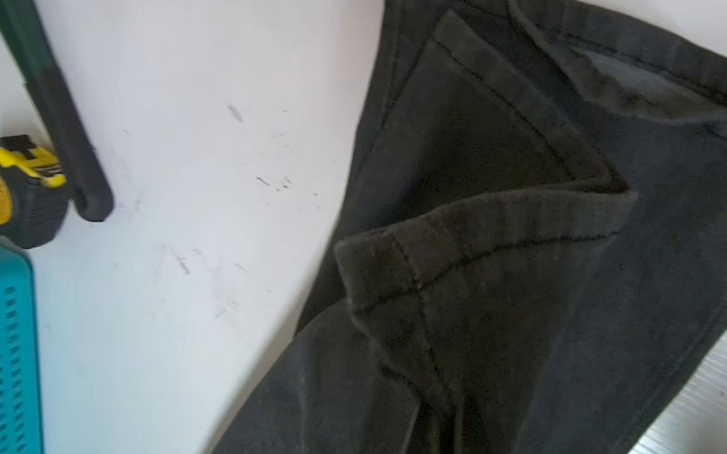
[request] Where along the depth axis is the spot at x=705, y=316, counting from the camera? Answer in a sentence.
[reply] The depth of the spot at x=705, y=316 is 0.156 meters.
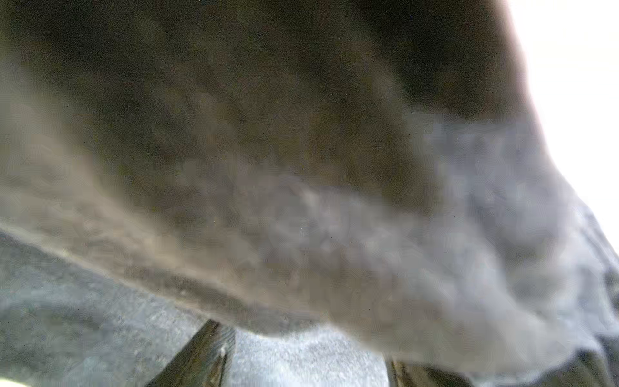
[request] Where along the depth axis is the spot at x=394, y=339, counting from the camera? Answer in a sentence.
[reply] The depth of the spot at x=394, y=339 is 0.079 meters.
